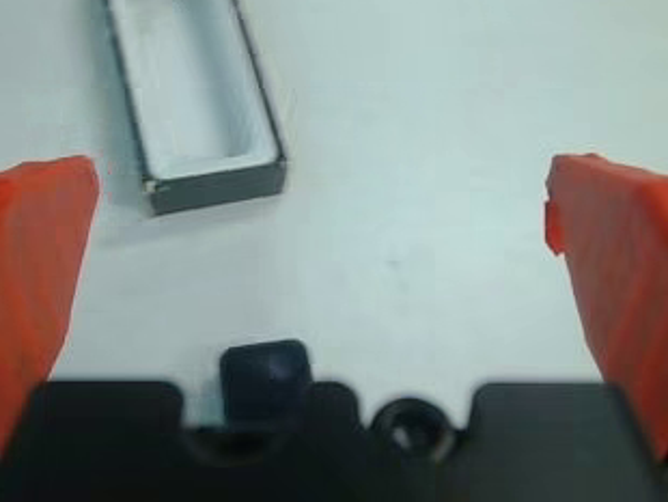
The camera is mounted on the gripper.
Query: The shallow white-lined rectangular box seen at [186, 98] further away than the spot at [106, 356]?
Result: yep
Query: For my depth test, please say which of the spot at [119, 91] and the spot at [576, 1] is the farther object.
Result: The spot at [576, 1] is further away.
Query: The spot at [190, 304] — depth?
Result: 211 millimeters from the camera.
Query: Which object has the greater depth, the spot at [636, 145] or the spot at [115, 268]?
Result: The spot at [636, 145] lies farther out.
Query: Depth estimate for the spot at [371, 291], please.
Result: The spot at [371, 291] sits about 224 millimeters away.
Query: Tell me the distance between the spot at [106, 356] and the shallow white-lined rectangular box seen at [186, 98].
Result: Close to 98 millimeters.
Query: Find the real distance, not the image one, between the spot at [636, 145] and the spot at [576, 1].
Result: About 81 millimeters, straight-line.
